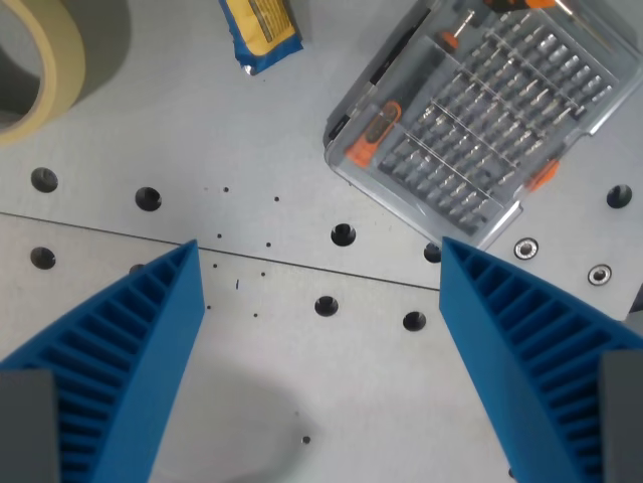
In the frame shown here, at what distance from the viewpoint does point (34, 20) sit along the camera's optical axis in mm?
331

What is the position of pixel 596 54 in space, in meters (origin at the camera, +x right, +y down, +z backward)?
(0.165, -0.117, -0.373)

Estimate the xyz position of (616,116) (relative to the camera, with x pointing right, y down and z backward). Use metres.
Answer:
(0.193, -0.087, -0.405)

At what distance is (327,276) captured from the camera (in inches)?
17.88

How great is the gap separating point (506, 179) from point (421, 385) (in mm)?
187

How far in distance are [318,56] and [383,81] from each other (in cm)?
4.4

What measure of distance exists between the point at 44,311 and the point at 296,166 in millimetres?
223

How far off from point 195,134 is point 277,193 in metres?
0.07

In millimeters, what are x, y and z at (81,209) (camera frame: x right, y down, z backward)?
(-171, -27, -431)

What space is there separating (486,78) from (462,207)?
8.5 centimetres

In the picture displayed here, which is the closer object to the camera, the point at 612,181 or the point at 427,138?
the point at 427,138

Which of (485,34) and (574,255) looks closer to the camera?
(485,34)

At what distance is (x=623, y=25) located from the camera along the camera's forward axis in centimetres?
37.4

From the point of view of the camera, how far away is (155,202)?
43.1 centimetres

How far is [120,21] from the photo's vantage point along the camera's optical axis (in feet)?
1.24

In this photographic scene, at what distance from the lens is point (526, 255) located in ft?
1.47

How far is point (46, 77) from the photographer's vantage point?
1.133 feet

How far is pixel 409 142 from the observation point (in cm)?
39.4

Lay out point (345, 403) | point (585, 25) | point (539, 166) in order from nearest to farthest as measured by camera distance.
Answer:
point (585, 25), point (539, 166), point (345, 403)

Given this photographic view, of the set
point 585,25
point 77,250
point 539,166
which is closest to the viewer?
point 585,25

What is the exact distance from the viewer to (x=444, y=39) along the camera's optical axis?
371 millimetres

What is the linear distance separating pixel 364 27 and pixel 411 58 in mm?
36

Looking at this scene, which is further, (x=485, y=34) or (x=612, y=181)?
(x=612, y=181)
